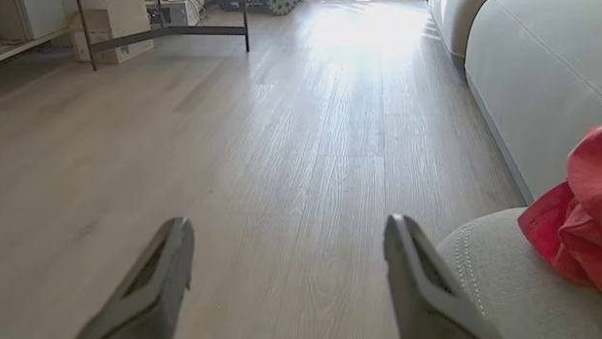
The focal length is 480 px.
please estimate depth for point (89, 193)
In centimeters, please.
124 centimeters
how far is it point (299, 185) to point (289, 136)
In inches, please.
11 inches
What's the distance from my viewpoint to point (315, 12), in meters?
3.22 meters
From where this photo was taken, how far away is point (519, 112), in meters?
1.00 meters
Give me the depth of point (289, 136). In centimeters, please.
147 centimeters
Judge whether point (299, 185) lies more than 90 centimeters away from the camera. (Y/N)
Y
